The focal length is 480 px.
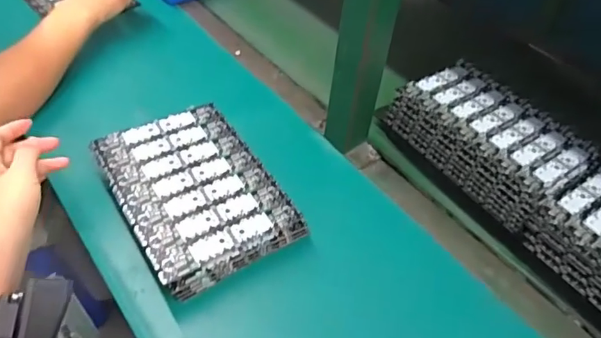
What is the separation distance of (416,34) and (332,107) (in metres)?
0.953

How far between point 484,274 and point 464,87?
240mm

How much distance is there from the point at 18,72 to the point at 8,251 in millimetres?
302

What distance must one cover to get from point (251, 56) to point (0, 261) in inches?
18.96

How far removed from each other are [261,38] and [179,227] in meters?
0.425

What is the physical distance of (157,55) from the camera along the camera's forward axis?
0.712 metres

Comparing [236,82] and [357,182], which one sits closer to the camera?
[357,182]

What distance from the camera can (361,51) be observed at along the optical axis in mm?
494

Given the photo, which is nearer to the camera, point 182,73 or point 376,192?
point 376,192

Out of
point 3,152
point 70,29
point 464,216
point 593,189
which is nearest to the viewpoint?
point 3,152

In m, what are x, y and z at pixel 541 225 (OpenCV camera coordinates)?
(0.241, 0.056, 0.478)

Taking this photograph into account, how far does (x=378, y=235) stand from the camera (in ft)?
1.719

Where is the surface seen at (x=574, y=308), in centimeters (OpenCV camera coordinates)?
(28.5, 14.6, 49.8)

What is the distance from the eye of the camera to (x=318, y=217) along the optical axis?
53.4 centimetres

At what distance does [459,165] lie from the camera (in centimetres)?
53.4

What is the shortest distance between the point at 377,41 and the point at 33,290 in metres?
0.380

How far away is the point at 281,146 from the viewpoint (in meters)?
0.592

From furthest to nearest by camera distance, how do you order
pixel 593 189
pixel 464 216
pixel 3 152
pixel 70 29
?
pixel 70 29 > pixel 464 216 > pixel 593 189 > pixel 3 152

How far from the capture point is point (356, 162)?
0.605m

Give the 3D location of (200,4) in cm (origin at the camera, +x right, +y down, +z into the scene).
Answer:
(-17.9, -29.4, 85.4)

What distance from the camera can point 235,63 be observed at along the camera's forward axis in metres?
0.708

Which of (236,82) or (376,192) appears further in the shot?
(236,82)

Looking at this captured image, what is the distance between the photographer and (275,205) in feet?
1.608
